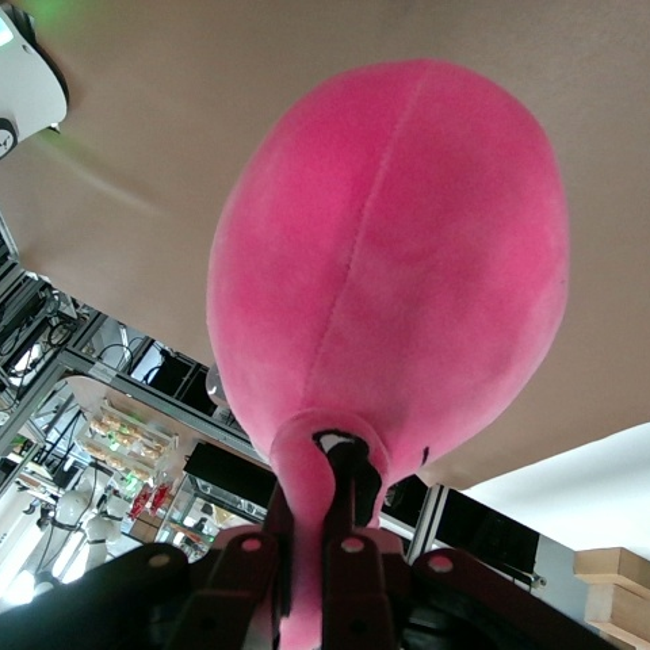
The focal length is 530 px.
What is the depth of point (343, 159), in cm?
16.4
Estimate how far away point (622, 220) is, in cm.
51.8
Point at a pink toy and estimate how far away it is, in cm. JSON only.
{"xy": [387, 274], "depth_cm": 15.7}
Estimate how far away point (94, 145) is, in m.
0.76
